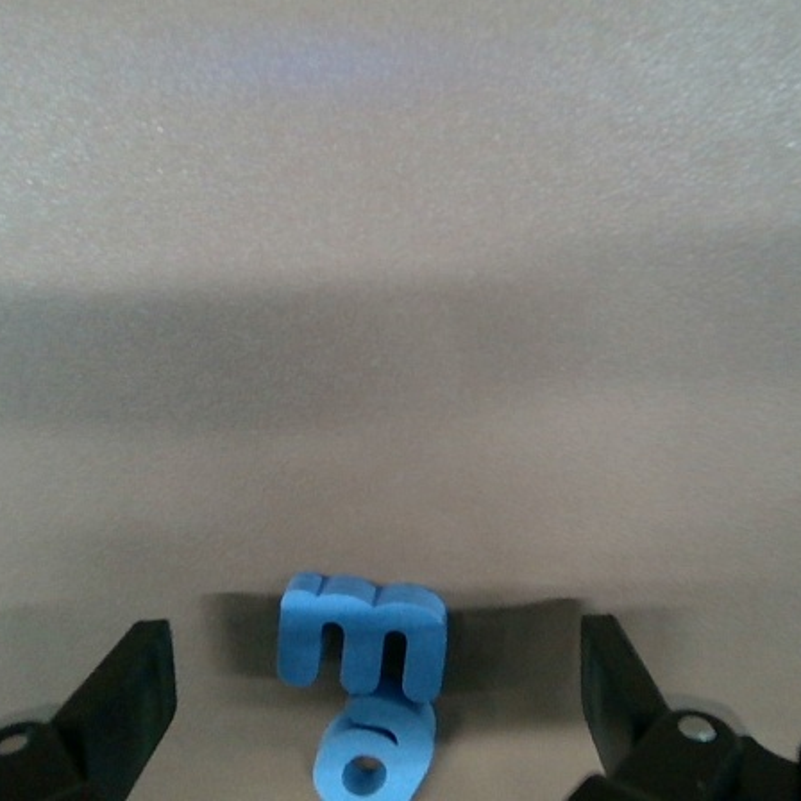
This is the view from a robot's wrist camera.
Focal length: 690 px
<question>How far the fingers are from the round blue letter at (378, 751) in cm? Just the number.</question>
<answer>2.6</answer>
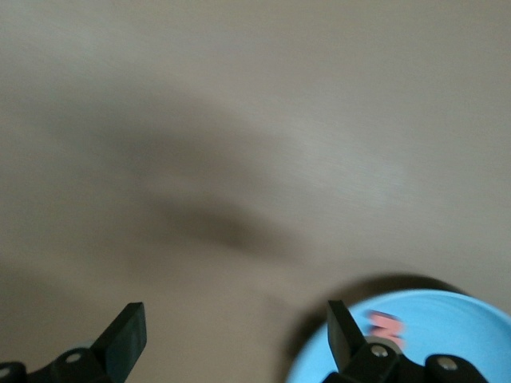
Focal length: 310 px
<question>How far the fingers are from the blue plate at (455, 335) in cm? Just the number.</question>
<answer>19.3</answer>
